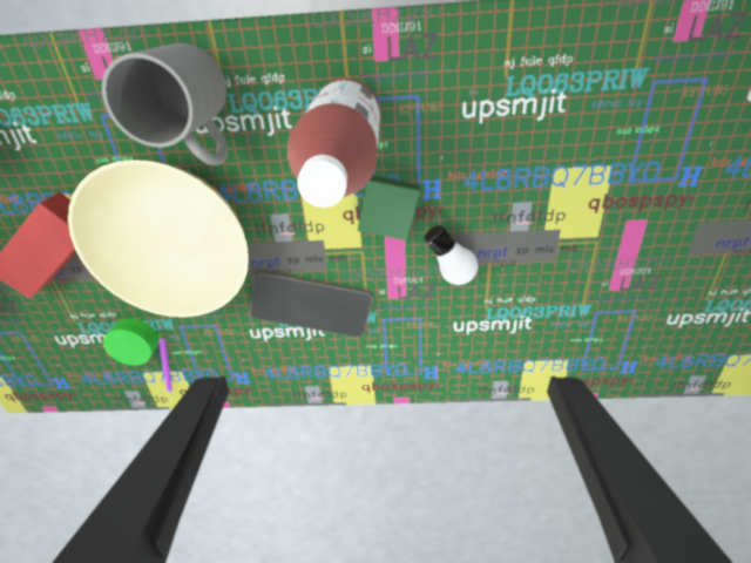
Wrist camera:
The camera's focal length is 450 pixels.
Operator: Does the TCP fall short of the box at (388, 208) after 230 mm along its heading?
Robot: Yes.
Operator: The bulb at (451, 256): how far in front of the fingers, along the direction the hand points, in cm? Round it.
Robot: Roughly 37 cm.
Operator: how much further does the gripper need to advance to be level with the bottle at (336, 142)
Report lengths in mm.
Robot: Roughly 233 mm.
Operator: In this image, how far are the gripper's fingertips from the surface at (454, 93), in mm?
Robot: Roughly 407 mm.
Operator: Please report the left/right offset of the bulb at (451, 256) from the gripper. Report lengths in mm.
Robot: Right by 77 mm.
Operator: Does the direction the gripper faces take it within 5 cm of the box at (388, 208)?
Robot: No.
